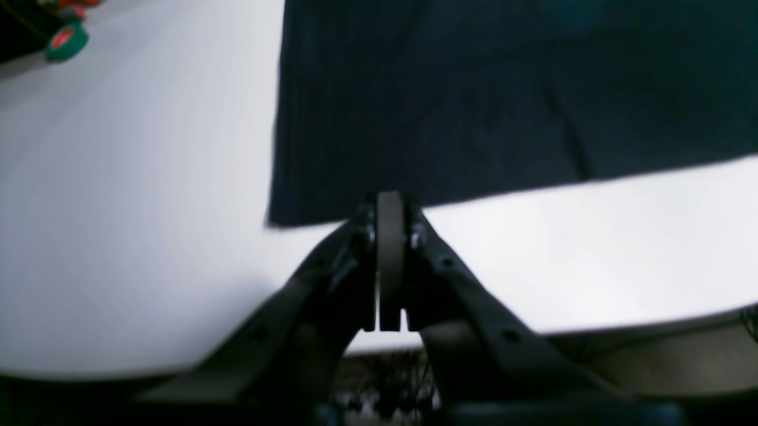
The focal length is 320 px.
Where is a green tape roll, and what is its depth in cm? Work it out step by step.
Position in the image: (66, 42)
Opposite edges: (47, 59), (84, 27)
Apparent size = √((84 - 47)² + (59 - 27)²) = 49 px
Actual size ≈ 6.0 cm
Depth = focal length · actual size / apparent size = 320 · 6.0 / 49 = 39.2 cm
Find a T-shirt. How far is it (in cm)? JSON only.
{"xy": [504, 89], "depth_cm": 25.9}
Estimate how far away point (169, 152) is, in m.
0.296
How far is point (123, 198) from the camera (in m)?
0.284
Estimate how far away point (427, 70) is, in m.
0.282
